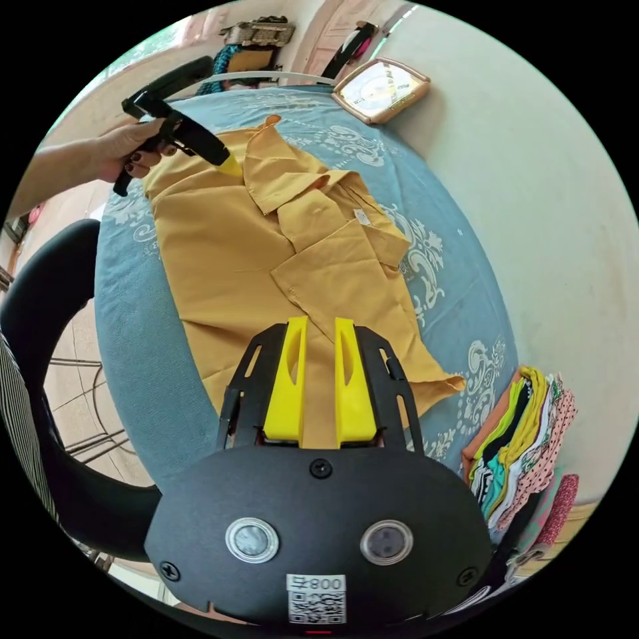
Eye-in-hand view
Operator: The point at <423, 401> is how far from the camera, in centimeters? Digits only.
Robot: 32.4
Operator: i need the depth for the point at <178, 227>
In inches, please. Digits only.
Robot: 9.2
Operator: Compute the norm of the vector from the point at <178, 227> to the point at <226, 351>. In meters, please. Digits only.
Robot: 0.229
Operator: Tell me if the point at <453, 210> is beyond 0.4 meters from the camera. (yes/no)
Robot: yes
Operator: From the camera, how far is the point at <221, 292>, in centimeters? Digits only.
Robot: 26.3
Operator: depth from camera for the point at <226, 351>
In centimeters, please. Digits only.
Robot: 24.8
